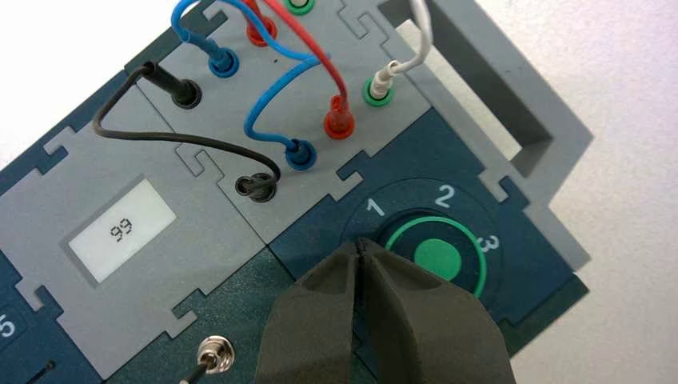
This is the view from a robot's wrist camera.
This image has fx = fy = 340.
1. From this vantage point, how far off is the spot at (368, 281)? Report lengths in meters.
approx. 0.095 meters
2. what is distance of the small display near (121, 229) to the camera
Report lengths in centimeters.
approx. 14.8 centimeters
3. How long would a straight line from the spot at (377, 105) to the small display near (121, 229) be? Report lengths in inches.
approx. 4.9 inches
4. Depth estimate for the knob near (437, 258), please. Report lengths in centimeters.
approx. 12.7 centimeters
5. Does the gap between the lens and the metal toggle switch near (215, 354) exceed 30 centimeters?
no
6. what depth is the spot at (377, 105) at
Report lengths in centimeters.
approx. 14.5 centimeters
